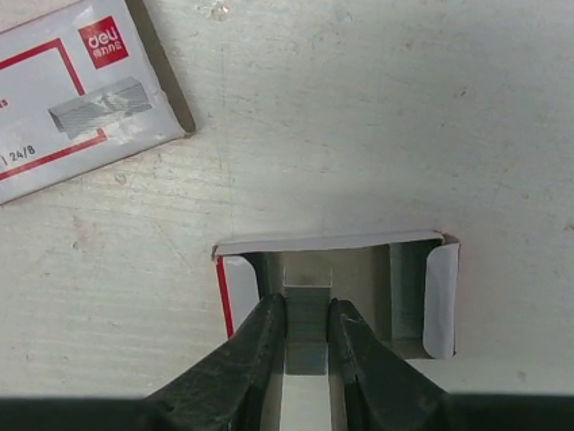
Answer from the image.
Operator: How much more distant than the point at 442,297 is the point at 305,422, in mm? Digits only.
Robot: 26
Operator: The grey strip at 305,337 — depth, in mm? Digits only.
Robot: 151
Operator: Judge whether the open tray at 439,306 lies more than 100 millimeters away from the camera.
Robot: Yes
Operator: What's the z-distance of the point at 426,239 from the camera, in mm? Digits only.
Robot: 153
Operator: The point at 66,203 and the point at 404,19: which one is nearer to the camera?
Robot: point at 404,19
